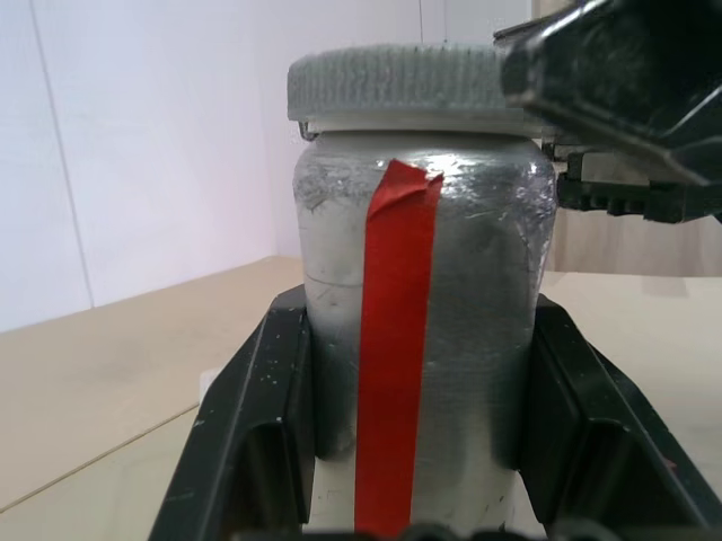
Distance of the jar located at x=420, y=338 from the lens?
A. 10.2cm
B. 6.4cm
B.

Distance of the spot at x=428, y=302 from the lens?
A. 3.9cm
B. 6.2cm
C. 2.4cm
B.

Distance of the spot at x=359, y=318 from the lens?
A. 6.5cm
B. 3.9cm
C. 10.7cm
A.

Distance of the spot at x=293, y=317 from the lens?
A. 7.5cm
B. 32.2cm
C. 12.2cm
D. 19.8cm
A.

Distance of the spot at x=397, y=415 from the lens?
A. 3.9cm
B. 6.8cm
B.

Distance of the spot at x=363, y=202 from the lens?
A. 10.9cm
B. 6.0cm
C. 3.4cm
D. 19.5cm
B.

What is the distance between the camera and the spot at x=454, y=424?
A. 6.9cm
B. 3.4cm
A.

